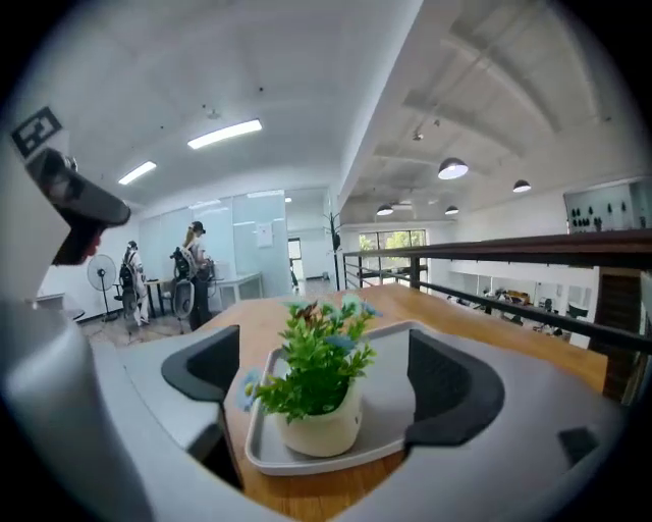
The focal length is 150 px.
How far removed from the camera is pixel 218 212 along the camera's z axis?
2.897 metres

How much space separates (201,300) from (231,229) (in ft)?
5.430

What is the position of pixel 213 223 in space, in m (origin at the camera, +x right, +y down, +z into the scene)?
(-2.404, -0.724, 2.903)

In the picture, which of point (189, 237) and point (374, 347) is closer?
point (374, 347)

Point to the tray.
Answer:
[392,433]

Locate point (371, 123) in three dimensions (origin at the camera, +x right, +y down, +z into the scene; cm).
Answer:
(44.6, -124.4, 113.9)

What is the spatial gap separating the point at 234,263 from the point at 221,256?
1.178 feet

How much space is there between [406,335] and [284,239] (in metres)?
2.894

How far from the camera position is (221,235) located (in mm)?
2916

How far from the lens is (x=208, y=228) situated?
9.537 feet

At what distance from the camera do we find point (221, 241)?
2.920 metres

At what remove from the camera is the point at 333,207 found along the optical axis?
2.974 meters

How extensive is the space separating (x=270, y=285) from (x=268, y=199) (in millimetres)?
1774

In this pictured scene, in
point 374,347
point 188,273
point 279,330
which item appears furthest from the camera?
point 188,273

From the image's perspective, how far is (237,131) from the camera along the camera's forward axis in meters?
1.639

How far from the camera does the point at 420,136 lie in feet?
6.615

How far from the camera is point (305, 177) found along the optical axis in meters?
2.963

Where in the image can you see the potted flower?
[320,420]

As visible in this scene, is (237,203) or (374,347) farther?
(237,203)
